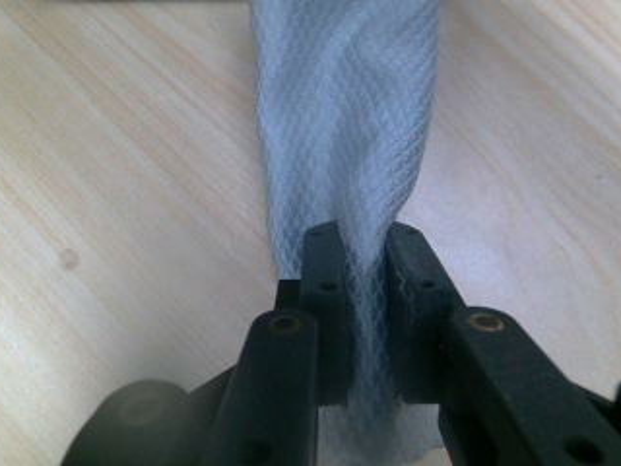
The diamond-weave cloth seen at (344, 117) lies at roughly 9.7 centimeters from the camera.
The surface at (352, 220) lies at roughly 9.2 centimeters from the camera.
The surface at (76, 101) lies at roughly 13.3 centimeters from the camera.
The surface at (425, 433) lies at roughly 9.7 centimeters from the camera.
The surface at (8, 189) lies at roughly 13.1 centimeters from the camera.
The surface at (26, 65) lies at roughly 13.4 centimeters from the camera.
